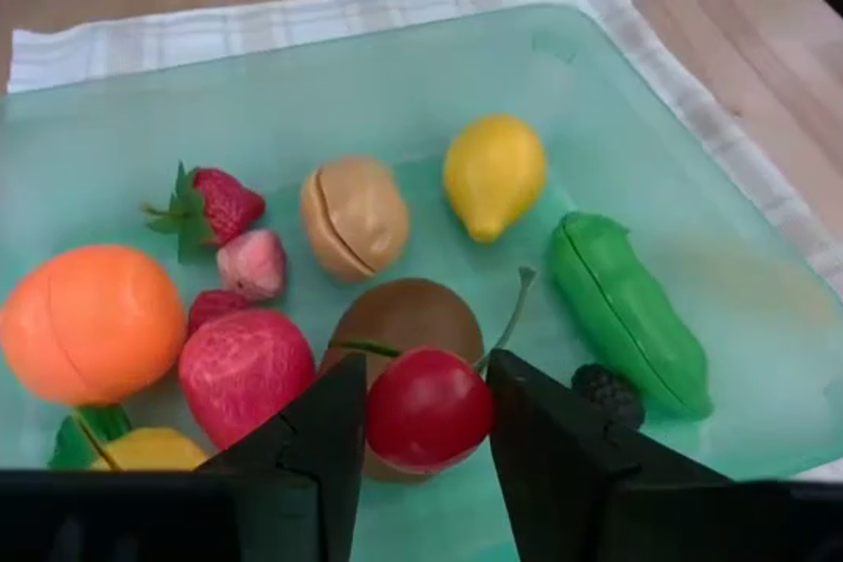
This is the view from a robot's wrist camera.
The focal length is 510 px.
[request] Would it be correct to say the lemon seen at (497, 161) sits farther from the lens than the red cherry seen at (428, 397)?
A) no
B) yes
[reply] B) yes
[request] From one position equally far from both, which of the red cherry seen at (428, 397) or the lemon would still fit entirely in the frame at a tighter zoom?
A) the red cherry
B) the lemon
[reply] A) the red cherry
